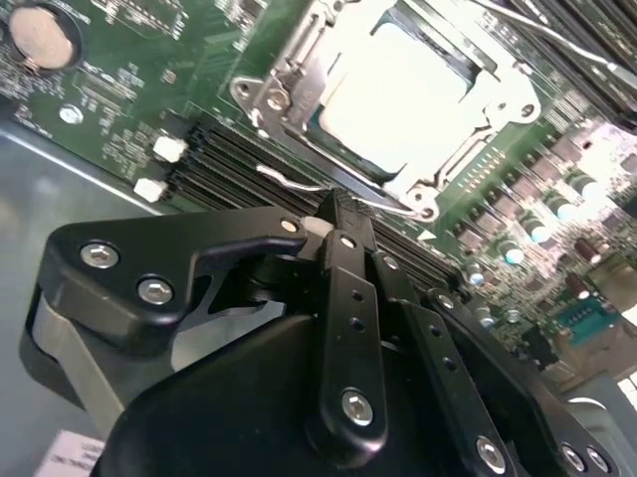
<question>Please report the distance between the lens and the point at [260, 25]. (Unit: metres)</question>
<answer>It's 0.137 m away.</answer>
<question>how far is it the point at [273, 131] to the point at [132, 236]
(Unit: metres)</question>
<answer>About 0.088 m apart.</answer>
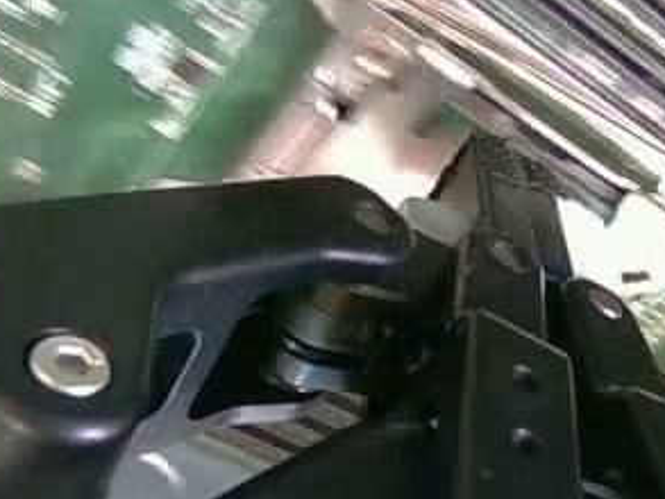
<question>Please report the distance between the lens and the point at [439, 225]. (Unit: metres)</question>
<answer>It's 0.127 m away.</answer>
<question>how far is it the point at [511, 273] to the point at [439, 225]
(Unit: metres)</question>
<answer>About 0.017 m apart.</answer>
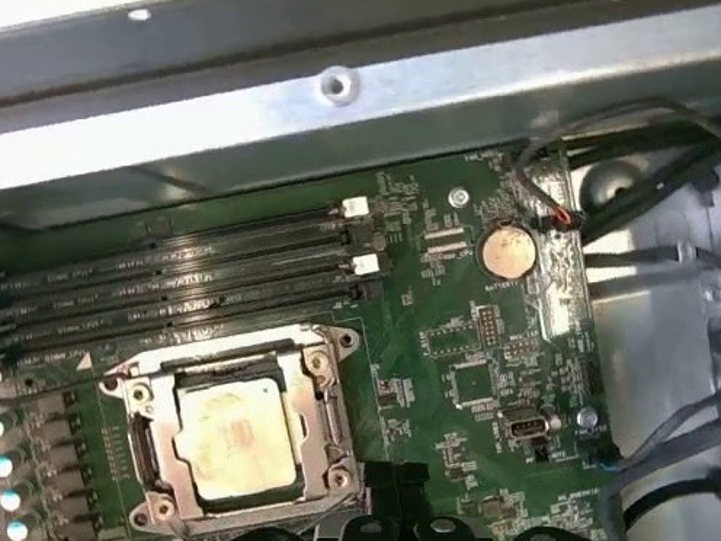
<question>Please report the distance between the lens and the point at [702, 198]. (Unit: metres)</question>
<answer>It's 0.241 m away.</answer>
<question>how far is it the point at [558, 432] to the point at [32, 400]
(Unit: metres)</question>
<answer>About 0.207 m apart.</answer>
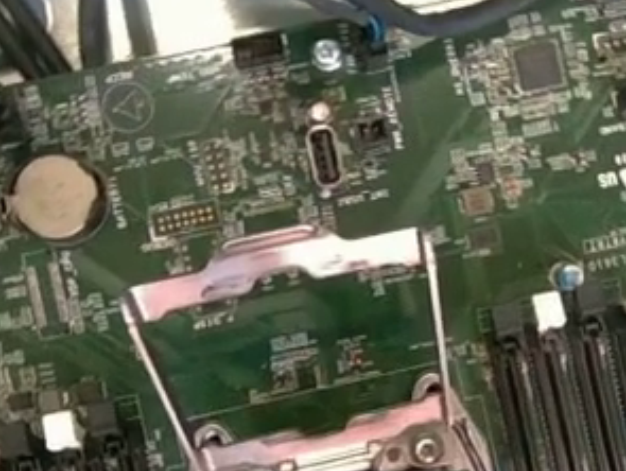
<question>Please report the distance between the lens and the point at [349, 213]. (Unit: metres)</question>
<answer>It's 0.212 m away.</answer>
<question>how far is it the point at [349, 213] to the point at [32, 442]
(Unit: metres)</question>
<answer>About 0.091 m apart.</answer>
